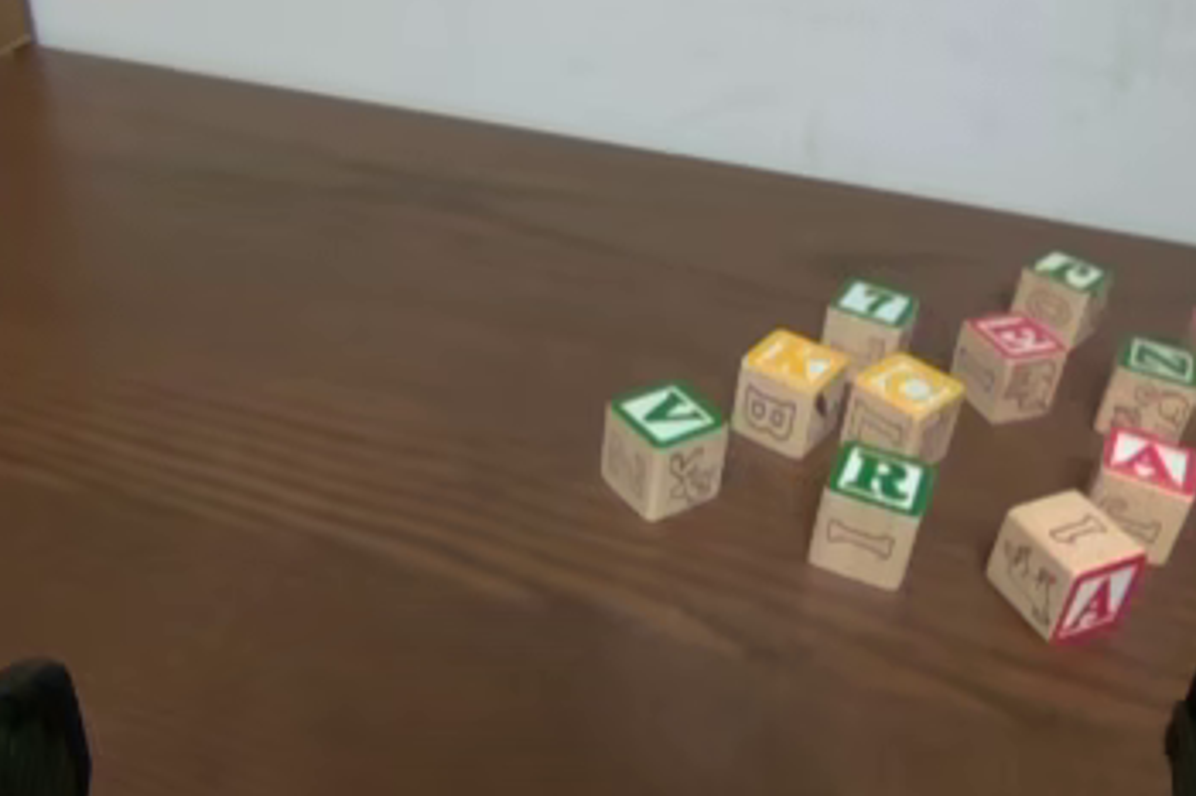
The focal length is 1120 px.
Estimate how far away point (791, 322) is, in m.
0.480
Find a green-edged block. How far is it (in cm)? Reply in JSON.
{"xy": [879, 479], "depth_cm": 34.3}
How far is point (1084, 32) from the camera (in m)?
0.548
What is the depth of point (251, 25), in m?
0.667
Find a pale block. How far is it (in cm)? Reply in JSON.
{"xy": [661, 418], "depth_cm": 36.3}
